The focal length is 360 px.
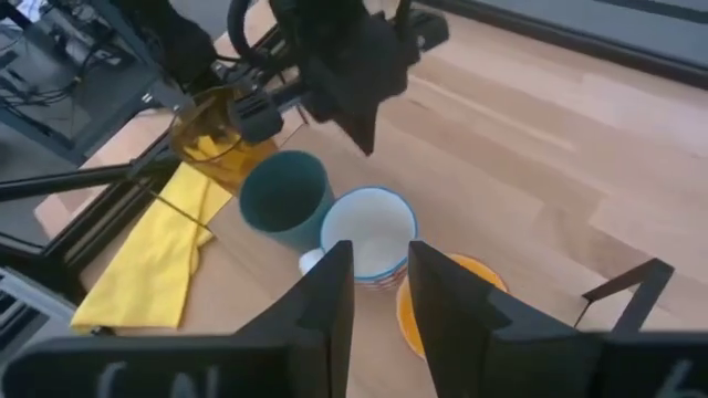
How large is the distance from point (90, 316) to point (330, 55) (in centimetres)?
48.9

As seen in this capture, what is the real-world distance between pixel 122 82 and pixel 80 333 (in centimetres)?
190.0

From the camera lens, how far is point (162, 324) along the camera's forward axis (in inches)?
18.70

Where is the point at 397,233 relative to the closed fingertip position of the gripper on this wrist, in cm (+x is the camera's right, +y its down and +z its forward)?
(2.6, 1.0, 19.8)

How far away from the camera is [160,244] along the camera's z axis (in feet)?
1.73

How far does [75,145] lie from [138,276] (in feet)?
5.67

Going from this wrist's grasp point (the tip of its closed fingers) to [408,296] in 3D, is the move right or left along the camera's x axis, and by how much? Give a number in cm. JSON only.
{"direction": "right", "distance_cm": 3.2}

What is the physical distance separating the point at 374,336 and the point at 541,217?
242 mm

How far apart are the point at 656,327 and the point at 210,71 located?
2.087ft

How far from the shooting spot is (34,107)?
2.02 metres

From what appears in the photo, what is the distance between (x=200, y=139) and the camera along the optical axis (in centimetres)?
35.5

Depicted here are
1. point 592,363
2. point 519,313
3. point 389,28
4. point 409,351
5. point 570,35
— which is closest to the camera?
point 592,363

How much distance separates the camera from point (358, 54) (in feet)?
0.76

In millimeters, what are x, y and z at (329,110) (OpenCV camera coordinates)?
(-20, -71, 285)

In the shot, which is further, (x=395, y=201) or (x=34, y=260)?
(x=34, y=260)

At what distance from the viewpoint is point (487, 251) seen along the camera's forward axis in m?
0.42

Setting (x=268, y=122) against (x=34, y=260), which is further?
(x=34, y=260)

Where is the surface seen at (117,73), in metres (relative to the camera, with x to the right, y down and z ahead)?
(-1.335, -0.713, 2.006)

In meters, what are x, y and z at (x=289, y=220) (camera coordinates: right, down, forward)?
(-0.071, 0.023, 0.392)

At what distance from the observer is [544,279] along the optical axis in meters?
0.36

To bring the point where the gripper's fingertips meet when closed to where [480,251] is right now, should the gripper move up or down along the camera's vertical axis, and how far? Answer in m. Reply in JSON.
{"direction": "down", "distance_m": 0.043}

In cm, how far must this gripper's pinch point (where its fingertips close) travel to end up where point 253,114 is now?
19.1

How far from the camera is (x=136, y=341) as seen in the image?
3.5 cm

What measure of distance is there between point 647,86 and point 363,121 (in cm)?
41.9

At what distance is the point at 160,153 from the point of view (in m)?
0.57

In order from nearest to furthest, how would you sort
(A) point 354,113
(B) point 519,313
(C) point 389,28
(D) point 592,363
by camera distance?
(D) point 592,363 < (B) point 519,313 < (C) point 389,28 < (A) point 354,113

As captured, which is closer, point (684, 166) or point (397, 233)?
point (397, 233)
